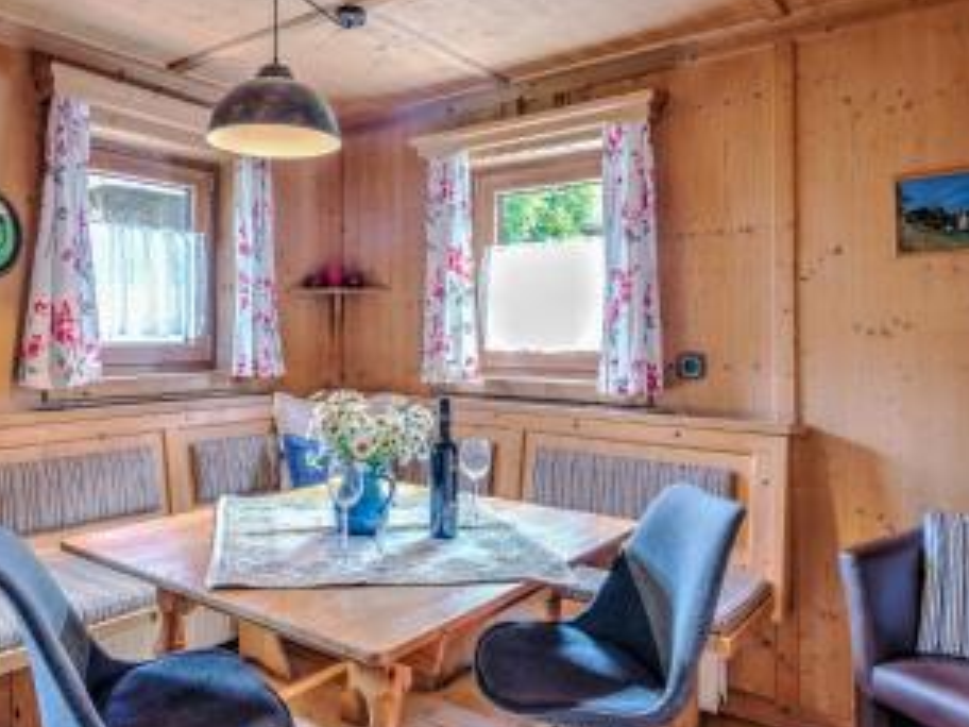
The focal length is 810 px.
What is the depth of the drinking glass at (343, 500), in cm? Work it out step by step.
Opposite edges: (338, 462), (344, 549)
Real size ≈ 22.8 cm
Size in pixels = sqrt((344 - 338)^2 + (549 - 462)^2) = 87 px
Depth = focal length * real size / size in pixels = 810 * 22.8 / 87 = 212.3 cm
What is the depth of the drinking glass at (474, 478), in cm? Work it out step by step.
Opposite edges: (475, 436), (475, 526)
Real size ≈ 25.2 cm
Size in pixels = 526 - 436 = 90 px
Depth = focal length * real size / size in pixels = 810 * 25.2 / 90 = 226.8 cm
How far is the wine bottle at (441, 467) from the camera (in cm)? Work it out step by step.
Opposite edges: (443, 395), (442, 539)
Real size ≈ 37.5 cm
Size in pixels = sqrt((443 - 442)^2 + (539 - 395)^2) = 144 px
Depth = focal length * real size / size in pixels = 810 * 37.5 / 144 = 210.9 cm
